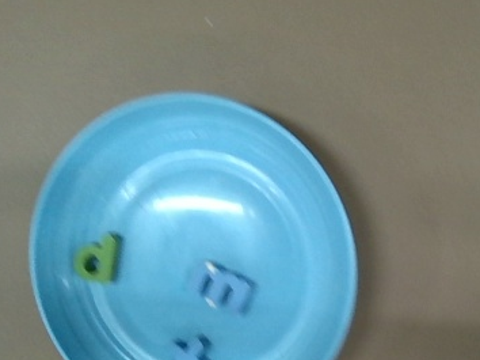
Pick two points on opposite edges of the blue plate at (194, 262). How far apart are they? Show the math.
Actual size ≈ 19.9 cm
Opposite edges: (30, 263), (357, 263)
Size in pixels = 357 - 30 = 327 px
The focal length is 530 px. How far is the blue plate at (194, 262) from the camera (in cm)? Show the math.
Distance = focal length × actual size / size in pixels = 530 × 19.9 / 327 = 32.3 cm
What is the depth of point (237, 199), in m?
0.32
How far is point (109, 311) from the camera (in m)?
0.34
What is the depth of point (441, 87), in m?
0.30
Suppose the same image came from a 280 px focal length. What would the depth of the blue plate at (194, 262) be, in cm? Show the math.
Distance = focal length × actual size / size in pixels = 280 × 19.9 / 327 = 17.0 cm
